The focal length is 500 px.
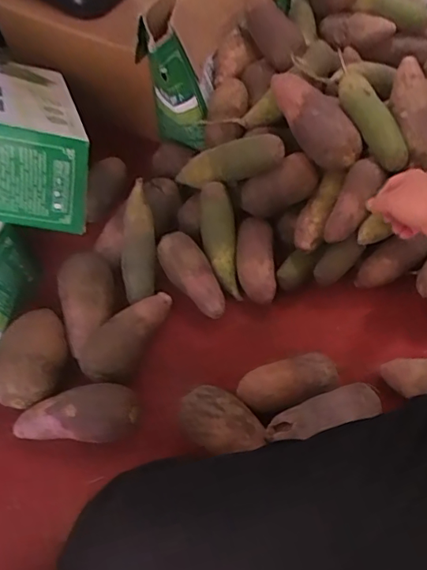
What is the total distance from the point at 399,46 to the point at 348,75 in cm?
34.8

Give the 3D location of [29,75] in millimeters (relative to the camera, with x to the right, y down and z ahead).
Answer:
(-296, -330, 1014)

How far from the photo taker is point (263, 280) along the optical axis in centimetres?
85.4

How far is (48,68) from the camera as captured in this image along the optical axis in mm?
1081

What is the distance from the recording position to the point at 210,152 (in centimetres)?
89.7

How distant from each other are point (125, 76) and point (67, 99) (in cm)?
12.3

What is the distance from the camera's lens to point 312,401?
2.227ft

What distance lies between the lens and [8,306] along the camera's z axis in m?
0.846

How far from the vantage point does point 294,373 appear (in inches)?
28.04

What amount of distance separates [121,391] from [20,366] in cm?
14.1

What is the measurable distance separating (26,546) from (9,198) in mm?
490

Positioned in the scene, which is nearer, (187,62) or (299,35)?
(187,62)

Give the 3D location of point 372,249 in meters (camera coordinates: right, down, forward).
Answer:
(0.265, -0.054, 0.828)

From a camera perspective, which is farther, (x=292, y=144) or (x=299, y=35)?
(x=299, y=35)

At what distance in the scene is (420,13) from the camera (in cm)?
121.2

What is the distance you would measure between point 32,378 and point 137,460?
0.189 meters

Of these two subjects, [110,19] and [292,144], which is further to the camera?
[110,19]

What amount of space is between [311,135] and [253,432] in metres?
0.465

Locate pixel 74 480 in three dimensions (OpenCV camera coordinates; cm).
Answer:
(-19.7, 28.3, 70.3)

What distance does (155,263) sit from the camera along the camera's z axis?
0.862 meters

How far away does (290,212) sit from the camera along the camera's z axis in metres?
0.899
